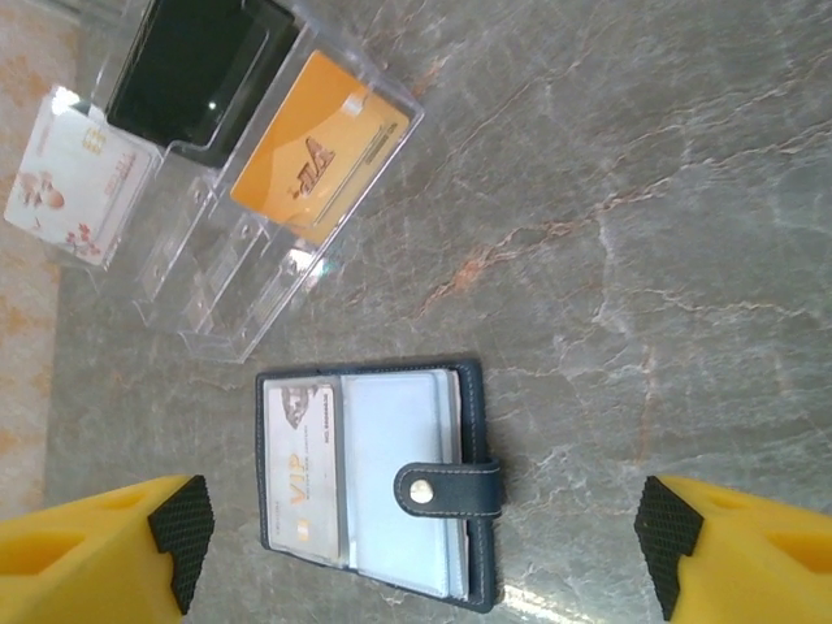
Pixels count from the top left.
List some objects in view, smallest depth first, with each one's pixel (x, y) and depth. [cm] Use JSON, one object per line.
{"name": "dark blue card holder", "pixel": [468, 490], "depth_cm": 19.5}
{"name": "black smartphone", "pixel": [195, 73], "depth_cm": 23.7}
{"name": "orange card", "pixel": [330, 135], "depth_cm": 24.8}
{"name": "white card", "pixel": [303, 514], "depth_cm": 27.0}
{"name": "white card", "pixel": [77, 182], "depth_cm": 27.6}
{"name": "clear acrylic display stand", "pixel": [196, 265], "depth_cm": 30.6}

